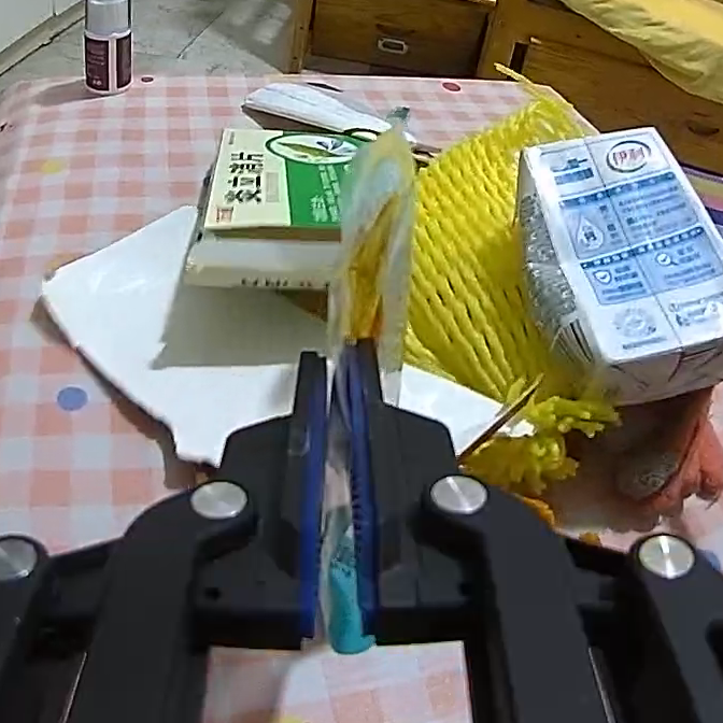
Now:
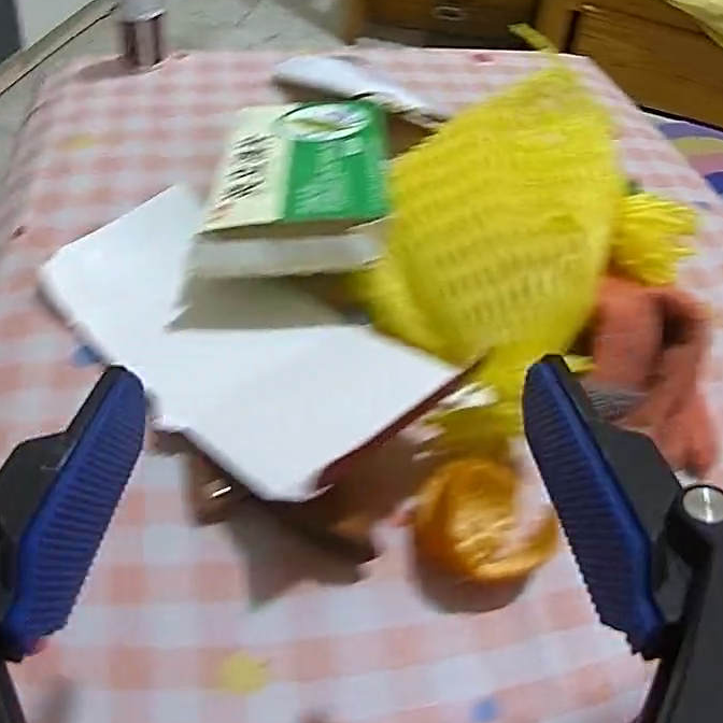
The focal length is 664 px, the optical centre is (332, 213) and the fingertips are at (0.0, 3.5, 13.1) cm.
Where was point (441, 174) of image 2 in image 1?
[447, 201]
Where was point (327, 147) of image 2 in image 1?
[324, 171]
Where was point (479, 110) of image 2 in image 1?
[476, 138]
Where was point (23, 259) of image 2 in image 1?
out of view
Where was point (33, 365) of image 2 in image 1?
[17, 408]
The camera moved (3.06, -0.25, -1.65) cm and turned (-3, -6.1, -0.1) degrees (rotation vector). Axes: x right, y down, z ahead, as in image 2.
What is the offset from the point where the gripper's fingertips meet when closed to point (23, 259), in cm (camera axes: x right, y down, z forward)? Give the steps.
Match in image 1: out of view, so can't triangulate
Depth by eye ≈ 30.5 cm
Right of the camera ≈ -15.4 cm
Down from the camera ≈ 2.3 cm
From the fingertips = (right, down, depth) - fingertips = (-15.4, 2.3, 30.5) - (0.0, 3.5, 13.1) = (-15.4, -1.2, 17.4) cm
Would the fingertips close on that exact spot? no
